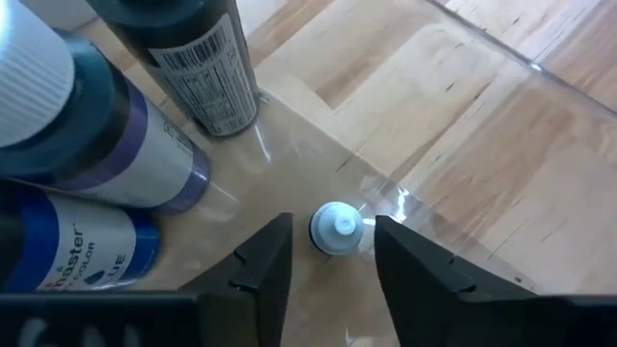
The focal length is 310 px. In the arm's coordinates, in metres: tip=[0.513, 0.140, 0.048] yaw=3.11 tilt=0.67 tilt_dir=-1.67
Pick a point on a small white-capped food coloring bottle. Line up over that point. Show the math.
Small white-capped food coloring bottle: pixel (337, 230)
Going straight down, the gripper lands at: (335, 235)
Gap right in the picture ≈ 0.001 m
Gap up in the picture ≈ 0.002 m
Picture right, in the arm's axes = (cos(yaw), sin(yaw)) = (cos(3.11), sin(3.11)) = (-1.000, 0.032)
Picture up, in the arm's axes = (-sin(yaw), cos(yaw)) = (-0.032, -1.000)
Move = gap right × picture right + gap up × picture up = 0.001 × (-1.000, 0.032) + 0.002 × (-0.032, -1.000) = (-0.001, -0.002) m
Target = tip + move = (0.513, 0.140) + (-0.001, -0.002) = (0.512, 0.138) m
Distance to move = √((-0.001)² + (-0.002)²) = 0.002 m
Already lined up (within 0.02 m)? 0.002 < 0.02, so yes
